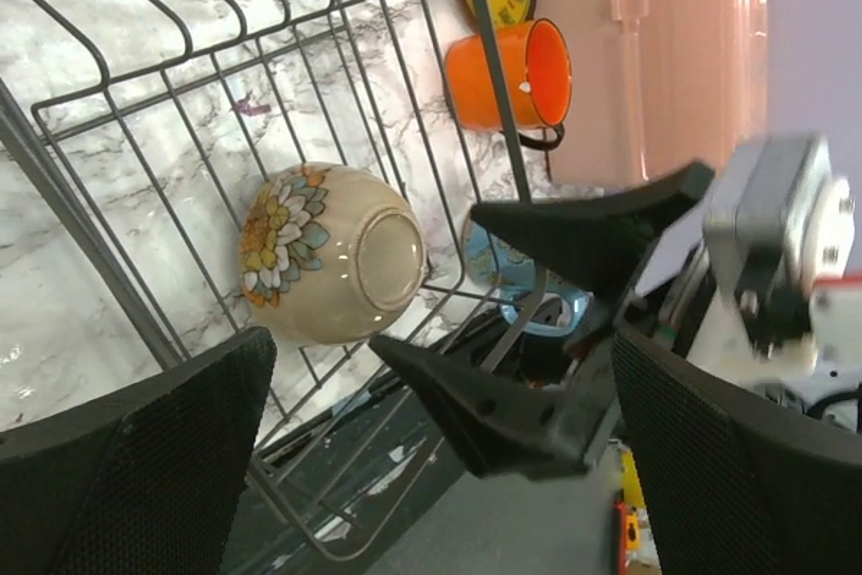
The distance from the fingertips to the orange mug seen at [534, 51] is 404 millimeters.
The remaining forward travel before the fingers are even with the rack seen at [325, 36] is 284 millimeters.
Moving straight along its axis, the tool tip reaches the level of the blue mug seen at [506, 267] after 243 millimeters.
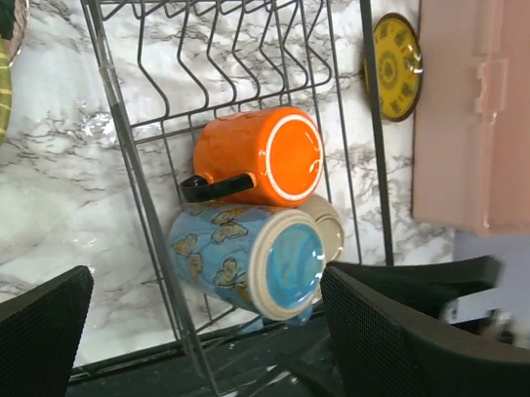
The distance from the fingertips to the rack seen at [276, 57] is 363 millimeters.
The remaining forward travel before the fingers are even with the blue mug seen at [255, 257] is 73 millimeters.
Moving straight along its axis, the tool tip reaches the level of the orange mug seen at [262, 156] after 148 millimeters.
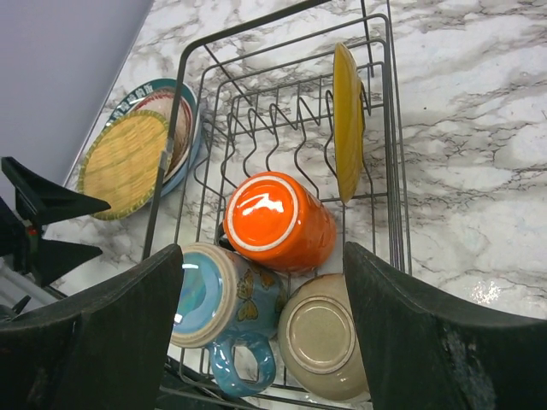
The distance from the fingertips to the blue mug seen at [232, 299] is 119 millimeters.
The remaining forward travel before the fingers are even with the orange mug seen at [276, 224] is 93 millimeters.
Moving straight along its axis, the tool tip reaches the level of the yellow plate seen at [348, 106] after 151 millimeters.
